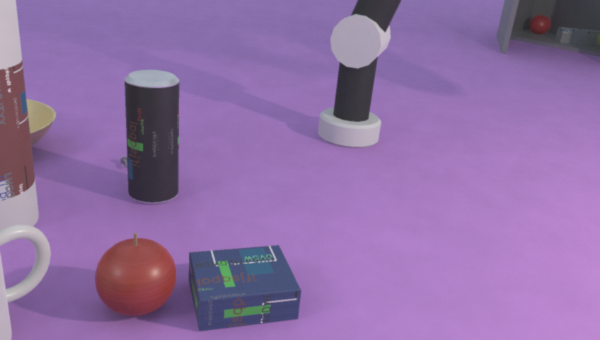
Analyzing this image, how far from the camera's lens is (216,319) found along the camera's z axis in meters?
0.414

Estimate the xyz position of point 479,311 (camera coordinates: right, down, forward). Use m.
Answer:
(0.153, 0.120, 0.471)

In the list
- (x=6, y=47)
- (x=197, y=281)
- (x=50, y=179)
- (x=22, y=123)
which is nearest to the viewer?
(x=197, y=281)

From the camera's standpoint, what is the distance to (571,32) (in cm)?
184.3

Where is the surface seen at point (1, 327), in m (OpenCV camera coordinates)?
(-0.199, 0.105, 0.370)

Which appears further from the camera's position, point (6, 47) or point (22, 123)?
point (22, 123)

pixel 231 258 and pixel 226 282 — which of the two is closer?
pixel 226 282

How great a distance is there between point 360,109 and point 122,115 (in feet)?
1.169

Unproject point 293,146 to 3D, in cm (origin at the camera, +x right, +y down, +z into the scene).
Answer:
(-0.9, -3.2, 78.1)

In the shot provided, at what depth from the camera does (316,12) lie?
2057 mm

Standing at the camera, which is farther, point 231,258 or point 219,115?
point 219,115

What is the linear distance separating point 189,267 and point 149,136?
160mm

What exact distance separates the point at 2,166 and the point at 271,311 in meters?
0.264

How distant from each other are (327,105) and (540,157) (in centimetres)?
35.9

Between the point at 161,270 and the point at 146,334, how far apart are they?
0.157 ft

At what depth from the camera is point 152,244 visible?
1.380ft

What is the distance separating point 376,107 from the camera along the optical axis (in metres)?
0.999

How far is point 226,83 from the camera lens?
3.436 ft

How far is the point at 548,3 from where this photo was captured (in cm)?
202.2

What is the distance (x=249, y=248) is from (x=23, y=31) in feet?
3.580

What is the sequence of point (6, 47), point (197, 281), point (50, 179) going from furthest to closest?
point (50, 179) → point (6, 47) → point (197, 281)

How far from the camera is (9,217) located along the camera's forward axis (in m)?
0.497

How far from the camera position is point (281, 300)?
426 mm
